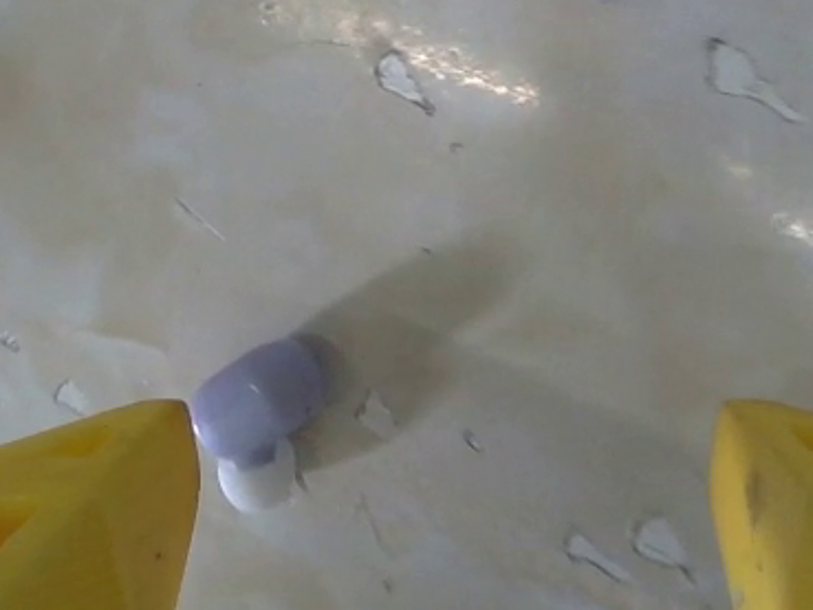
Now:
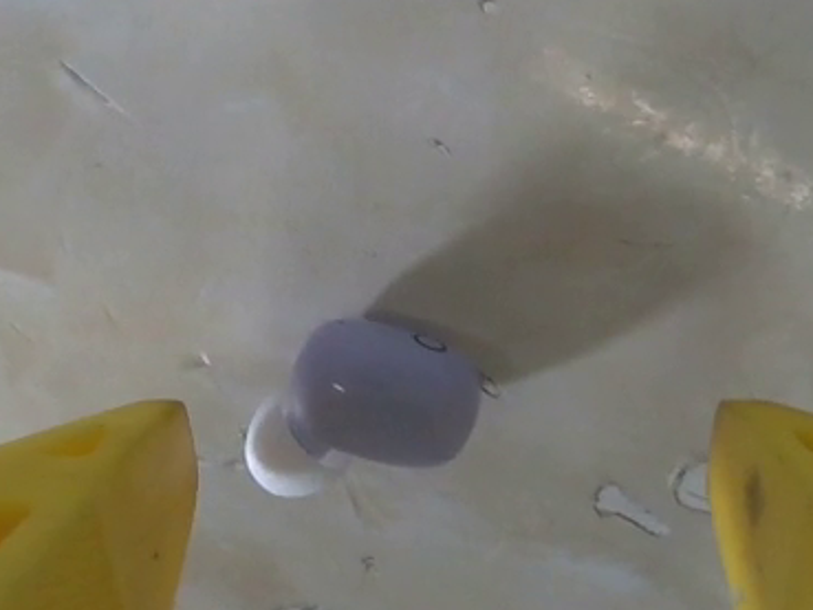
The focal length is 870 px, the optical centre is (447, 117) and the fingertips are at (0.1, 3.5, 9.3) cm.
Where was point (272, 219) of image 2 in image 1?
[313, 307]
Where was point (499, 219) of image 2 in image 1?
[474, 308]
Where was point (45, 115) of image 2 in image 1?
[165, 235]
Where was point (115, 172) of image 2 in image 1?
[209, 274]
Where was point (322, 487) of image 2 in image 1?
[352, 519]
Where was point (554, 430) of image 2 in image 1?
[528, 483]
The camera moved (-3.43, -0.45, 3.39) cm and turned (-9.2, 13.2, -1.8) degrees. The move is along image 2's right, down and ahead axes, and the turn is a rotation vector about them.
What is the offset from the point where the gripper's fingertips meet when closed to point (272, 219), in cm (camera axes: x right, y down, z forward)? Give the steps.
In image 1: (313, 307)
Lens distortion: small
Corrected for the turn = (313, 307) rotated by (9.2, -13.2, 1.8) degrees = (97, 164)
Shift in x = 97 - 272 = -175 px
Pixels from centre = 97 - 447 = -350 px
Depth = (focal length * move right - pixels from centre * move ahead) / shift = (870 * (-3.43) - (-350) * 3.39) / (-175) = (-2984.1 - (-1186.5)) / (-175) = -1797.6 / (-175) = 10.3 cm
Right of the camera = (x - centre x) * depth / focal length = (272 - 447) * 10.3 / 870 = -2.1 cm
Down from the camera = (y - centre y) * depth / focal length = (219 - 117) * 10.3 / 870 = 1.2 cm
Offset = (right, down, depth) - fingertips = (-2.1, 1.2, 10.3) - (0.1, 3.5, 9.3) = (-2.2, -2.3, 1.0) cm
Would the fingertips close on that exact spot? no
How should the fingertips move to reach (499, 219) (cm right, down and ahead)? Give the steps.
In image 1: (474, 308)
Lens distortion: small
Corrected for the turn = (474, 308) rotated by (9.2, -13.2, 1.8) degrees = (269, 165)
Shift in x = 269 - 499 = -230 px
Pixels from centre = 269 - 447 = -178 px
Depth = (focal length * move right - pixels from centre * move ahead) / shift = (870 * (-3.43) - (-178) * 3.39) / (-230) = (-2984.1 - (-603.42)) / (-230) = -2380.68 / (-230) = 10.4 cm
Right of the camera = (x - centre x) * depth / focal length = (499 - 447) * 10.4 / 870 = 0.6 cm
Down from the camera = (y - centre y) * depth / focal length = (219 - 117) * 10.4 / 870 = 1.2 cm
Offset = (right, down, depth) - fingertips = (0.6, 1.2, 10.4) - (0.1, 3.5, 9.3) = (0.5, -2.3, 1.1) cm
Would the fingertips close on that exact spot? no
